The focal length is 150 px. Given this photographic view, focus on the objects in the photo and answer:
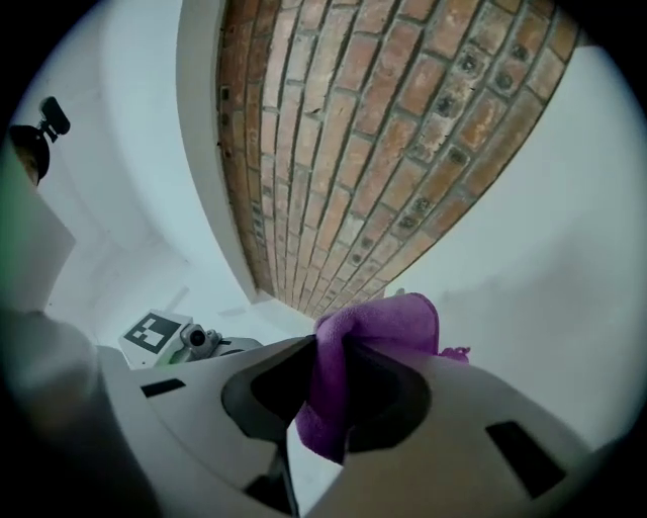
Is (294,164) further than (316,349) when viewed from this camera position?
Yes

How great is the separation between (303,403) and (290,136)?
46.3 centimetres

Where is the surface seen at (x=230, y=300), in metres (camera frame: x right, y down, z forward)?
(-0.853, 0.342, 1.199)

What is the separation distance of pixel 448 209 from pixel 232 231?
76.8 centimetres

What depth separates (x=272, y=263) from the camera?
31.34 inches

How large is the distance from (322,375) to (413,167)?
0.35m

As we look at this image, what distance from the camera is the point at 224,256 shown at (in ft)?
2.08

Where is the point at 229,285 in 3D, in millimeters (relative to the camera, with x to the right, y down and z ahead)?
(-746, 179, 1048)

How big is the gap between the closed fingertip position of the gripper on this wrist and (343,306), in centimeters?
72.7

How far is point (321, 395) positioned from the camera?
92 mm

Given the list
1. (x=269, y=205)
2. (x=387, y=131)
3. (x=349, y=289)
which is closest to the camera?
(x=387, y=131)

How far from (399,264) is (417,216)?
16.9 centimetres

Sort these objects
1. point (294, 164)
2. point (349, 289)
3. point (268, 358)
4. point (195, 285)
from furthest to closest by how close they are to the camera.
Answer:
1. point (195, 285)
2. point (349, 289)
3. point (294, 164)
4. point (268, 358)

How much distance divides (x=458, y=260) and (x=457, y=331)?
0.443 ft

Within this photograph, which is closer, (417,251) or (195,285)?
(417,251)

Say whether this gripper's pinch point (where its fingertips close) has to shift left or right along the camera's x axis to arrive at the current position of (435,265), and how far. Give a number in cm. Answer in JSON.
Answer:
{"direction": "right", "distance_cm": 25.3}

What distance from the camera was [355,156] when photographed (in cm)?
28.2

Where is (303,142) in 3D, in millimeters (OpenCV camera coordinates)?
(-55, -280, 298)

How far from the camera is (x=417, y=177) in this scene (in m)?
0.26

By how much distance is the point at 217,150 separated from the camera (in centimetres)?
37.2

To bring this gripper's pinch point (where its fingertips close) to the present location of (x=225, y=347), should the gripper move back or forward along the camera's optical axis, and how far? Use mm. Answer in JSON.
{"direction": "forward", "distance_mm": 39}

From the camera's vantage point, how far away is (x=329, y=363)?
3.66 inches

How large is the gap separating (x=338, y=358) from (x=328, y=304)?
79.2 centimetres

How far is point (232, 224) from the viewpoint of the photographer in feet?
1.98

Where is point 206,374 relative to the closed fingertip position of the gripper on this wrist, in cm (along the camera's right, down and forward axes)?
(-4.1, -0.8, -6.4)

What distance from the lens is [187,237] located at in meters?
0.72

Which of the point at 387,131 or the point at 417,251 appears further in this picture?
the point at 417,251
